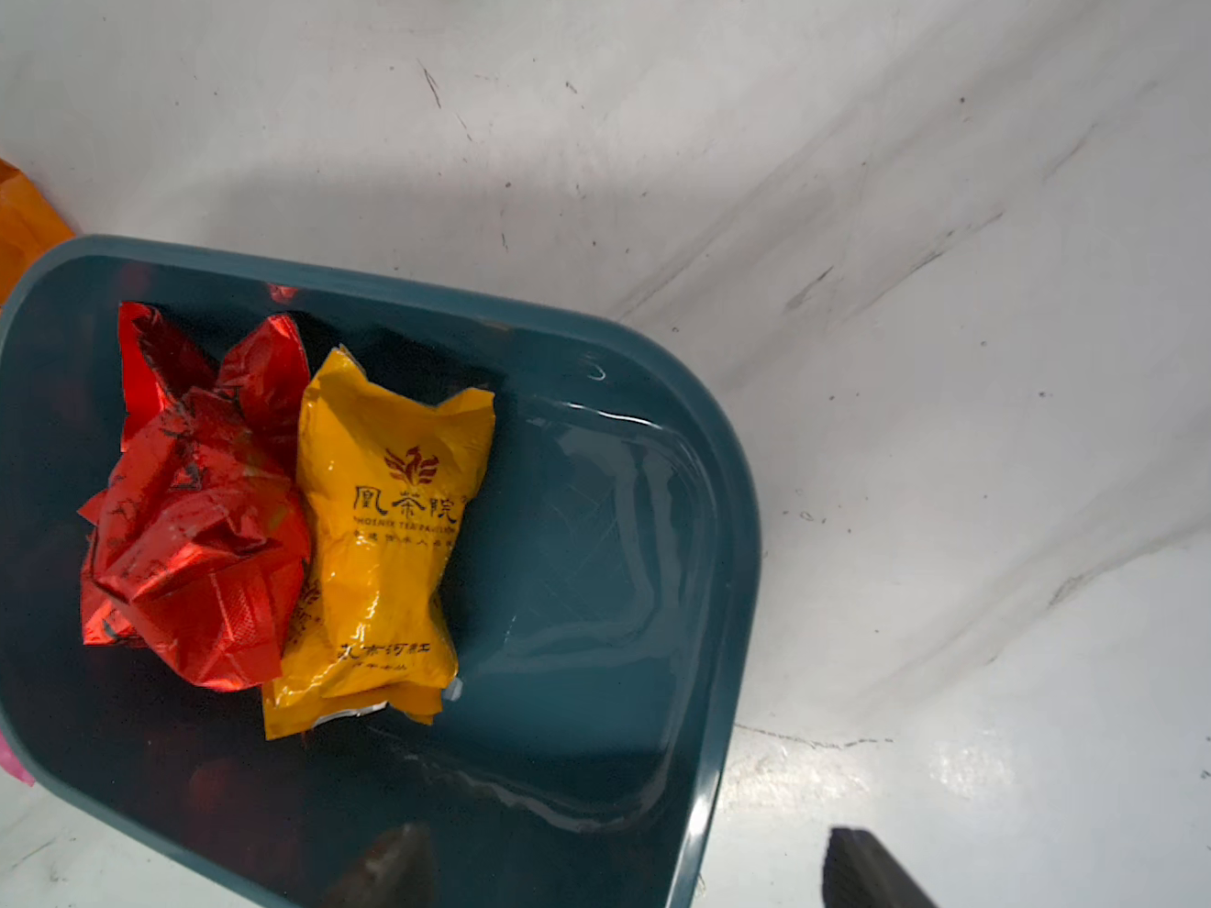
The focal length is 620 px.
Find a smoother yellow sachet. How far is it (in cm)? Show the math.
Pixel: (390, 460)
Endpoints: (352, 711), (401, 396)
Size in pixels = √((401 − 352)² + (711 − 396)²) = 319 px
Actual size ≈ 9.1 cm
Distance = focal length × actual size / size in pixels = 620 × 9.1 / 319 = 17.7 cm
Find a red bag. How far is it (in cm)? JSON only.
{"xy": [201, 541], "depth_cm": 14.7}
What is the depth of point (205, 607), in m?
0.161
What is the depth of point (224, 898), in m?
0.266
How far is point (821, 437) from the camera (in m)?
0.184
